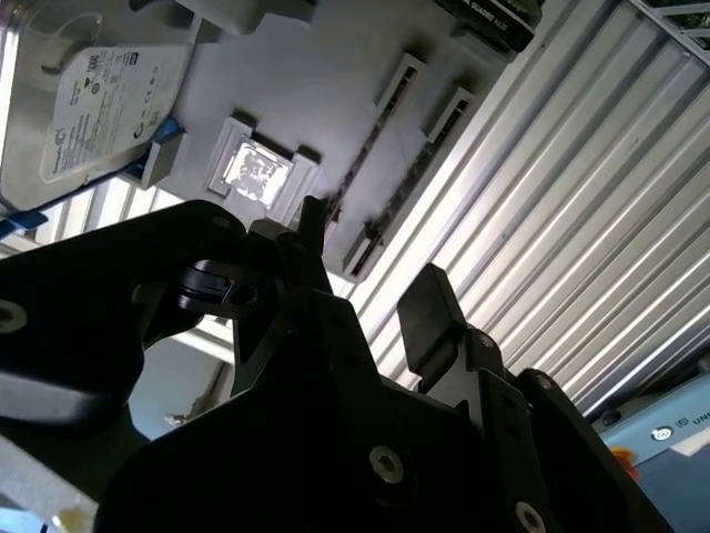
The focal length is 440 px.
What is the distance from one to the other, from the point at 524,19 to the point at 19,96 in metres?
0.204

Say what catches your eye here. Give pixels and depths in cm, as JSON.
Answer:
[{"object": "ram", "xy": [382, 149], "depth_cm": 28.9}]

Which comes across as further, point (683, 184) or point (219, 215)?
point (683, 184)

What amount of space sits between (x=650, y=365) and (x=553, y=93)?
0.258 meters

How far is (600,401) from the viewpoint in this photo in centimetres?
40.1

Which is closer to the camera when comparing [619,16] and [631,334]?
[619,16]

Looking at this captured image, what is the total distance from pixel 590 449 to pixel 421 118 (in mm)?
229

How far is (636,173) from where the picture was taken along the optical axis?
11.80 inches

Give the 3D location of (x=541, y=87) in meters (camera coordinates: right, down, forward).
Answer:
(0.119, -0.113, 0.275)

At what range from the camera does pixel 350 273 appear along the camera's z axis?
0.309m

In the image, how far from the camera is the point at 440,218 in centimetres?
31.9

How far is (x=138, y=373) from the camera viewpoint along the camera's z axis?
0.068 m

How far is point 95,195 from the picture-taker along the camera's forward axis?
31.8 cm

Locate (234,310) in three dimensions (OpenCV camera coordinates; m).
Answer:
(-0.028, 0.011, 0.104)

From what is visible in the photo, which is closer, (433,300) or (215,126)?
(433,300)

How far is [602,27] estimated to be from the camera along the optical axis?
25.9 cm

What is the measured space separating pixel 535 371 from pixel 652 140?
0.833 ft

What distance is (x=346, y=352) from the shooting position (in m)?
0.082
